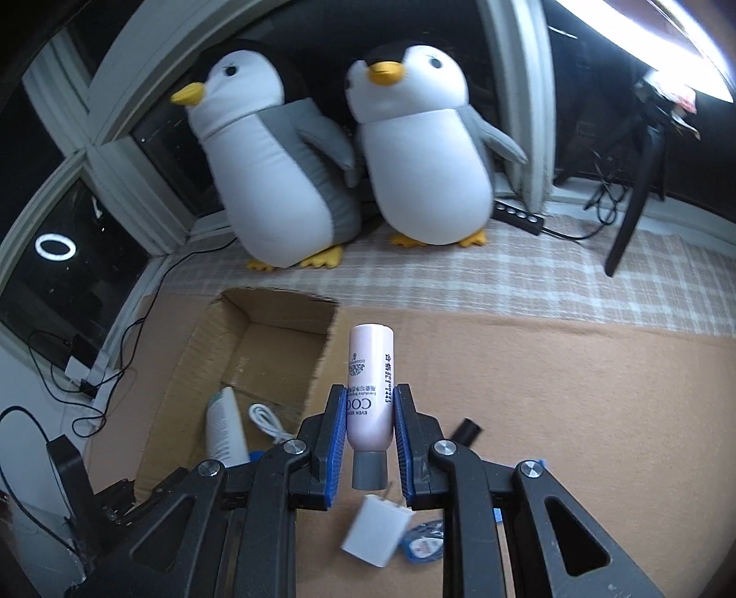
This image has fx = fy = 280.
The brown mat at pixel column 574, row 391 appears at a camera distance of 17.5cm.
The z-distance from the camera to the surface at column 242, row 470 is 6.9cm.
Checking the surface at column 364, row 103 against the surface at column 560, row 296, the one with less depth is the surface at column 364, row 103.
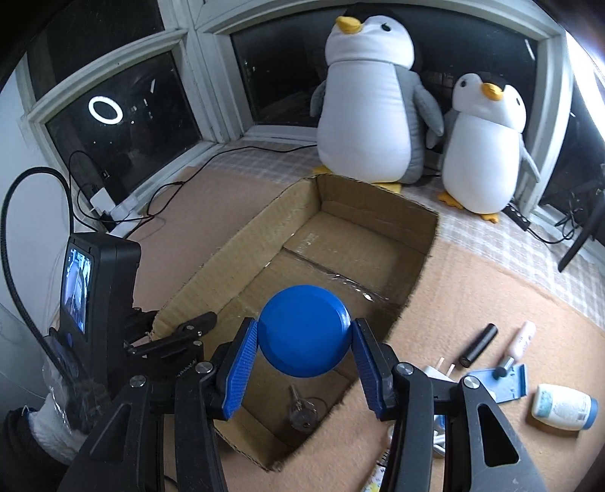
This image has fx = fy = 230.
The surface at column 247, row 108 appears at a camera distance of 51.7cm.
The z-distance from the camera to the blue disc at pixel column 304, row 331 is 11.7cm.
Checking the surface at column 325, row 163 against the surface at column 151, row 287, the one with less depth is the surface at column 151, row 287.
